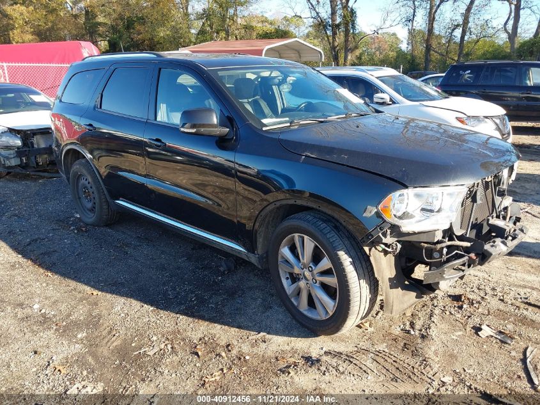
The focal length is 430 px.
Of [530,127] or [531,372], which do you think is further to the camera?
[530,127]

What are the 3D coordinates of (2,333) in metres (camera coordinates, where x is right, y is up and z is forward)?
(-2.06, -1.00, 3.34)

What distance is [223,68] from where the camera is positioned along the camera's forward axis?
150 inches

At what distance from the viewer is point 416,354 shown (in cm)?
289

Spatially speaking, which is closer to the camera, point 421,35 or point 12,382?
point 12,382

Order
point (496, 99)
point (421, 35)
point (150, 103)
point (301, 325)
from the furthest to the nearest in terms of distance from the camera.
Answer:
point (421, 35), point (496, 99), point (150, 103), point (301, 325)

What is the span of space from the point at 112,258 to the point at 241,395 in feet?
8.17

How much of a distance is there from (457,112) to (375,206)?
218 inches

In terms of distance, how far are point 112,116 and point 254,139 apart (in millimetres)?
2034

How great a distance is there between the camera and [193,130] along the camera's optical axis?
10.9 feet

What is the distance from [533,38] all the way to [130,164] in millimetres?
28557

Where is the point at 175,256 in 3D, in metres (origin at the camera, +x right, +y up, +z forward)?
(-0.98, -0.56, 4.50)

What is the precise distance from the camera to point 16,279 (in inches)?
165

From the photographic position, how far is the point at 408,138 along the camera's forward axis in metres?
3.10

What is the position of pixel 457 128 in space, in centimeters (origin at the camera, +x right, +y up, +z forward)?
(152, 59, 351)

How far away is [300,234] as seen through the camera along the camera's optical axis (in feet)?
9.86

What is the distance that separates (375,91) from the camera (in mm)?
8250

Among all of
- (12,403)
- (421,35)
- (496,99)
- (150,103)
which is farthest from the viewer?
(421,35)

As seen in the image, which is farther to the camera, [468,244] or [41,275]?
[41,275]

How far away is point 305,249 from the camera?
3.01 meters

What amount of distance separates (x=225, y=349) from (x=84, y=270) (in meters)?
2.02

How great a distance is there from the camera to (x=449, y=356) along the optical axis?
2.85 m

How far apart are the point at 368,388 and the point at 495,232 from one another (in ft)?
4.61
